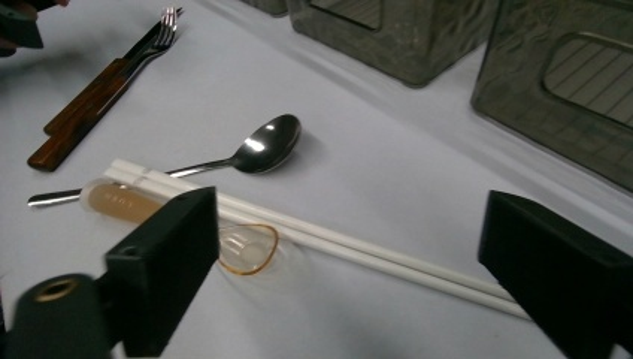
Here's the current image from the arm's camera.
- Of pixel (341,213) and pixel (572,250), which is a longer way from the camera?
- pixel (341,213)
- I need the actual distance from pixel (251,141) to pixel (166,50), not the on-screen one. Report lengths in inches.
- ~7.5 inches
- Is pixel (166,50) further away from the camera than pixel (58,36)? Answer yes or no.
- no
